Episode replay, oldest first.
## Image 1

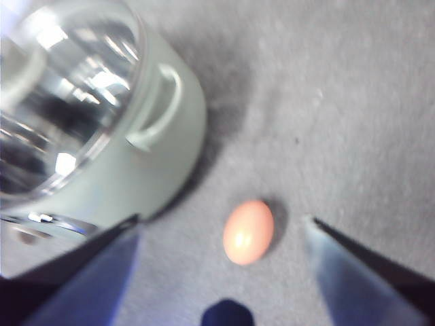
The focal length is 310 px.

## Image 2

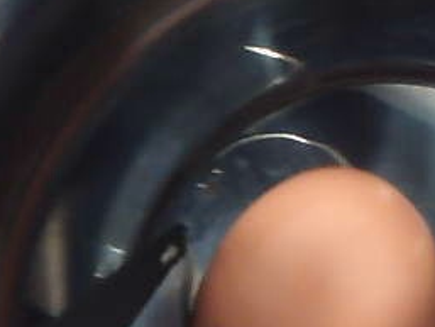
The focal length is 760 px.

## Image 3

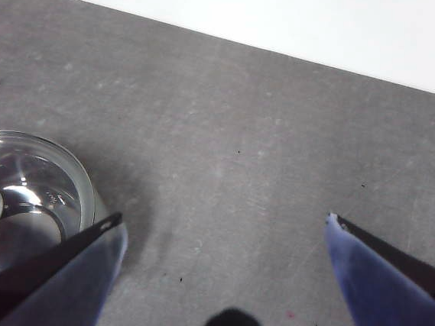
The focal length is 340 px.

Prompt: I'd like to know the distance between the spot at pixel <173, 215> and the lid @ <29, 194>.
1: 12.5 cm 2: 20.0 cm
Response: 2: 20.0 cm

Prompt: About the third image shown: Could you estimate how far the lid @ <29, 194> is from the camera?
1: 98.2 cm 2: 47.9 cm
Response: 2: 47.9 cm

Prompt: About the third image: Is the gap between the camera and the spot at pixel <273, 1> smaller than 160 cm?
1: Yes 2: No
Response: 1: Yes

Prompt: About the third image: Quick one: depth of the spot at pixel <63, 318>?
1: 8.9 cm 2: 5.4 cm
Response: 1: 8.9 cm

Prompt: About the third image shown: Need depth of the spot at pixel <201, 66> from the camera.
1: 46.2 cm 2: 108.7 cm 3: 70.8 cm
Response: 3: 70.8 cm

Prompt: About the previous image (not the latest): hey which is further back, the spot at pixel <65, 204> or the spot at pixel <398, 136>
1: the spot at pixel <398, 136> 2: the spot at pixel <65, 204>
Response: 1: the spot at pixel <398, 136>

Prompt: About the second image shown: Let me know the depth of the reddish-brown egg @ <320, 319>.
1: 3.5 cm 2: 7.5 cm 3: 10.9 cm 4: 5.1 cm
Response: 3: 10.9 cm

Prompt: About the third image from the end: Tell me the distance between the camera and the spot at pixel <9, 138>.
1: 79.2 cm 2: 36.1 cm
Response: 2: 36.1 cm

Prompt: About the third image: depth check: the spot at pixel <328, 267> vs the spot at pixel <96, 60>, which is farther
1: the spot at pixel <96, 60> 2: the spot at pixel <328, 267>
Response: 1: the spot at pixel <96, 60>

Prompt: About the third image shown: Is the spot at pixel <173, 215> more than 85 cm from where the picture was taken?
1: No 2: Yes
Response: 1: No

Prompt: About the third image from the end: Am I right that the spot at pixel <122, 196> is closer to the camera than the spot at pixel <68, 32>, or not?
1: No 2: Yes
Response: 2: Yes

